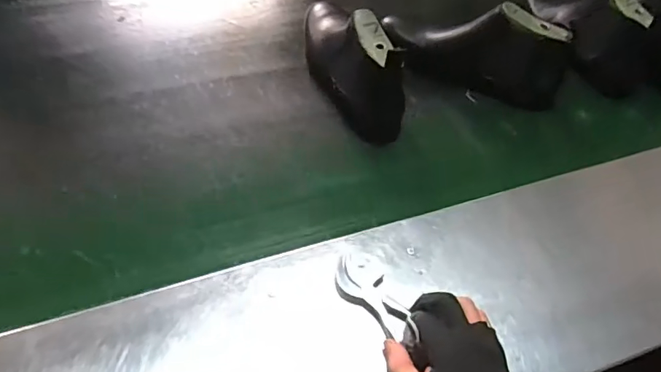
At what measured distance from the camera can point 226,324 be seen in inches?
19.54

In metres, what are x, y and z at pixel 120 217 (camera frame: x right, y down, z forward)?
(-0.251, 0.038, 0.613)

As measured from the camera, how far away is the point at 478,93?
73.9 cm

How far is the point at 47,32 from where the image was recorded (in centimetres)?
83.4

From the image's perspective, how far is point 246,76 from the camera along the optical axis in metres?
0.76

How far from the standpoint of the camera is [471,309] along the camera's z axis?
46.8cm

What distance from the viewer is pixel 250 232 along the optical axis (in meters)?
0.61

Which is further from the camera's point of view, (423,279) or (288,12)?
(288,12)

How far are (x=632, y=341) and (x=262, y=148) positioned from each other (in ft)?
1.59

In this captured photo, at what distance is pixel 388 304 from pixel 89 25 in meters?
0.68

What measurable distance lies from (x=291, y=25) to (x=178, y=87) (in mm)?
228

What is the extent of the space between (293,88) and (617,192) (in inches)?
18.19

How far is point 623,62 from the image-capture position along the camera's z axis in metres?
0.75

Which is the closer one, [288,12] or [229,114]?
[229,114]

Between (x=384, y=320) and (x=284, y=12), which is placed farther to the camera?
(x=284, y=12)

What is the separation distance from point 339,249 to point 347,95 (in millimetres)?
239

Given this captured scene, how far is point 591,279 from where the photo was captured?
0.54 m

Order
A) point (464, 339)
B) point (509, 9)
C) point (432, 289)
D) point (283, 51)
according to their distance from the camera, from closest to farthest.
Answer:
point (464, 339), point (432, 289), point (509, 9), point (283, 51)

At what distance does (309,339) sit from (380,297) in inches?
3.19

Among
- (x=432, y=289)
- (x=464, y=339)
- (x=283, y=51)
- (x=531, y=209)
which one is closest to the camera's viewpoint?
(x=464, y=339)

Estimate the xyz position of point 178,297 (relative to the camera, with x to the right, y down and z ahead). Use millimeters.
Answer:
(-152, 112, 511)

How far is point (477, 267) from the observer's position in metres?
0.55

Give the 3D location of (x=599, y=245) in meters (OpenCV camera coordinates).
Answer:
(0.314, 0.069, 0.573)
